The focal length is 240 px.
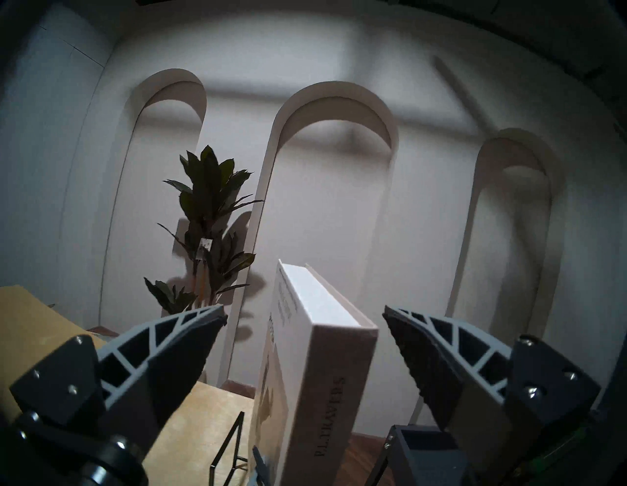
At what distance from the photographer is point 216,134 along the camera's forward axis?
1513 mm

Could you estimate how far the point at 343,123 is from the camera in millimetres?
1632

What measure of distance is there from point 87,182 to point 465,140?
2.779 metres

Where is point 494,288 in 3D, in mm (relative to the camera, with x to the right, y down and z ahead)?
(1293, 329, 1516)

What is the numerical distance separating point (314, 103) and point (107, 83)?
5.977 ft

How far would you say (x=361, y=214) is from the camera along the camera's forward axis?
1606mm

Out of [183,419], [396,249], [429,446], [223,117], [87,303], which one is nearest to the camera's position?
[429,446]

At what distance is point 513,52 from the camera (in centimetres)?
132.7

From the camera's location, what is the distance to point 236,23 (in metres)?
1.522

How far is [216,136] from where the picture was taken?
1.512m

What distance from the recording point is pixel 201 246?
131.4 centimetres

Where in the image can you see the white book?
[316, 366]

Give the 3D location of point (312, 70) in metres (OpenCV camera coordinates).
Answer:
(0.016, -1.127, 1.463)

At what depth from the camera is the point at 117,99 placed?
5.247 feet

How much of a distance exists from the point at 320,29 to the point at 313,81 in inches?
17.81

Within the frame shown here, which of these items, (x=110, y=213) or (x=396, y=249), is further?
(x=110, y=213)

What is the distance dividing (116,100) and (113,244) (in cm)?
118.9

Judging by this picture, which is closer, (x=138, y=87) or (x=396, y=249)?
(x=396, y=249)
